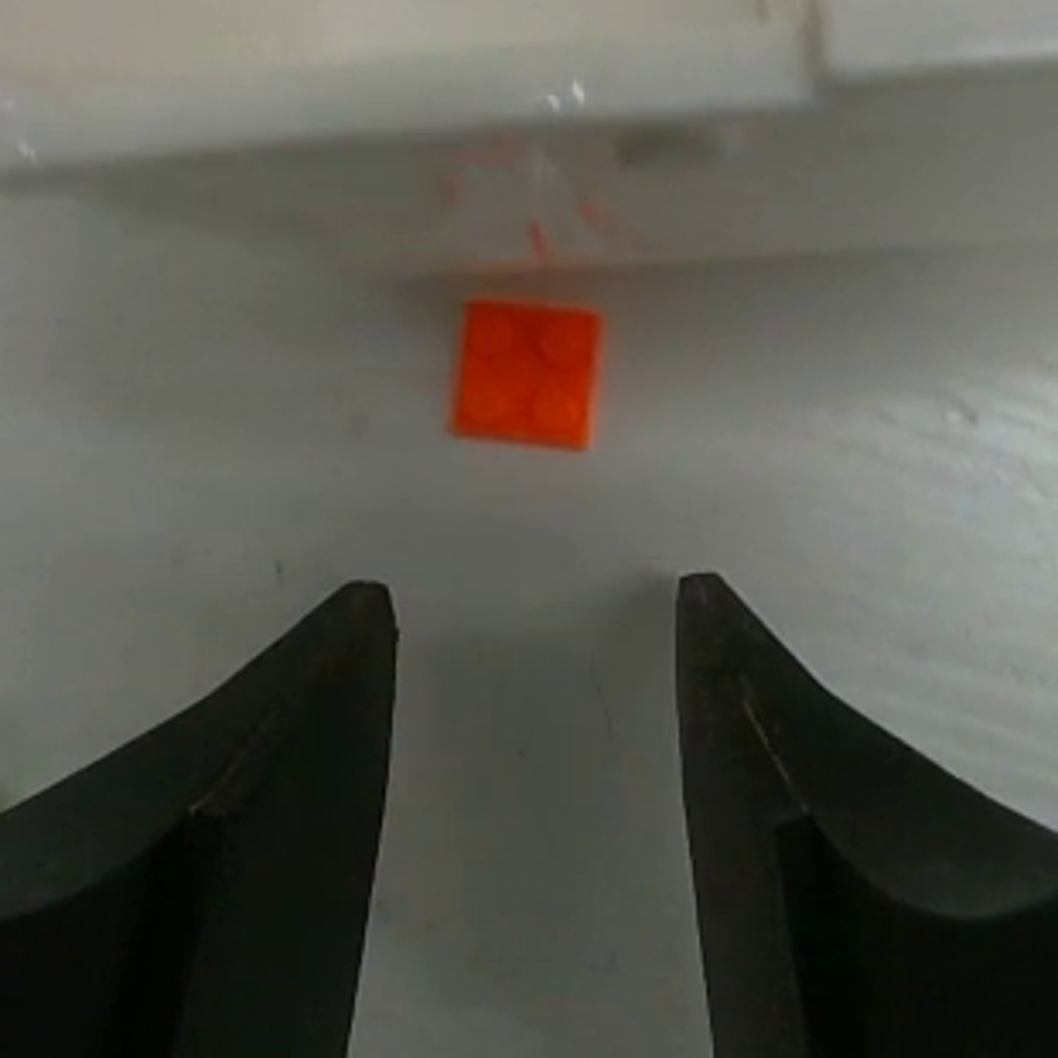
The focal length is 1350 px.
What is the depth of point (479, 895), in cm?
15.8
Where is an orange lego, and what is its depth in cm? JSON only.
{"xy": [530, 356], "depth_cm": 15.9}
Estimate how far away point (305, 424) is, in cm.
16.2
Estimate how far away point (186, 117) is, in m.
0.07
